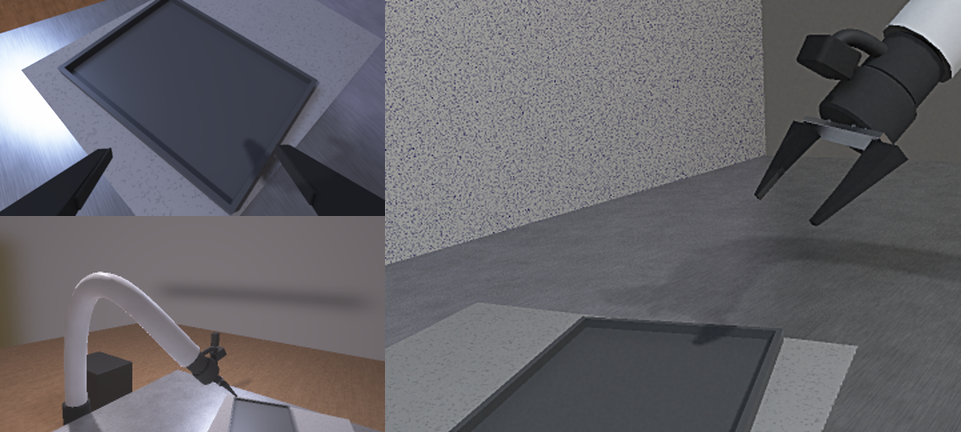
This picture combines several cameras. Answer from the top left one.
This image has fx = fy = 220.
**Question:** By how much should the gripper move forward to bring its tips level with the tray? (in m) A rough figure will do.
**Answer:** 0.18

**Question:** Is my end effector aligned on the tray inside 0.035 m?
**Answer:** Yes

